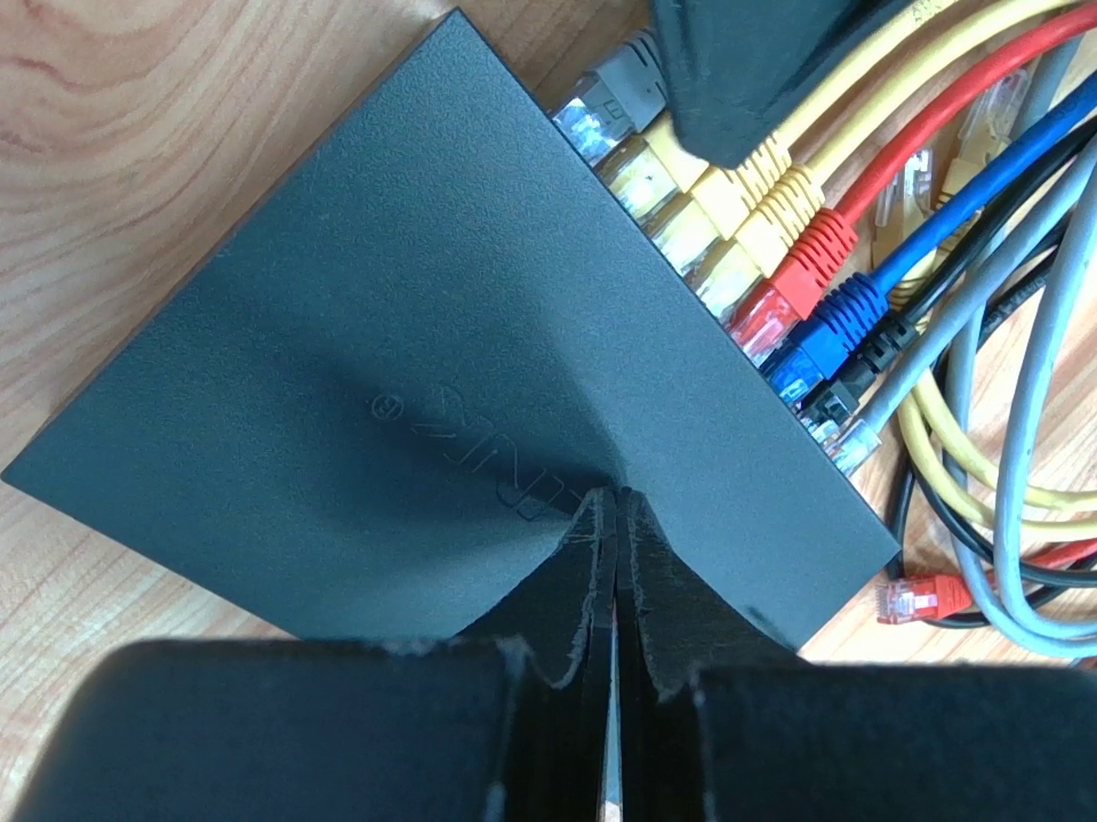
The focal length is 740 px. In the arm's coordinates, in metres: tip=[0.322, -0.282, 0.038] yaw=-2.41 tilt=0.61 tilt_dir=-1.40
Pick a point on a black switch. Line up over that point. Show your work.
Black switch: at (393, 343)
Going straight down, the gripper lands at: (575, 458)
Error right in the image: about -0.040 m
Error up in the image: about 0.038 m
Image right, in the arm's axes = (cos(yaw), sin(yaw)) = (cos(-2.41), sin(-2.41)) = (-0.744, -0.668)
Image up, in the arm's axes = (-sin(yaw), cos(yaw)) = (0.668, -0.744)
Move = error right * image right + error up * image up = -0.040 * (-0.744, -0.668) + 0.038 * (0.668, -0.744) = (0.055, -0.002) m
New position = tip + move = (0.322, -0.282) + (0.055, -0.002) = (0.377, -0.284) m
Length of the move = sqrt(0.055^2 + (-0.002)^2) = 0.055 m
Lined up to begin with (within 0.02 m)? 0.055 >= 0.02, so no
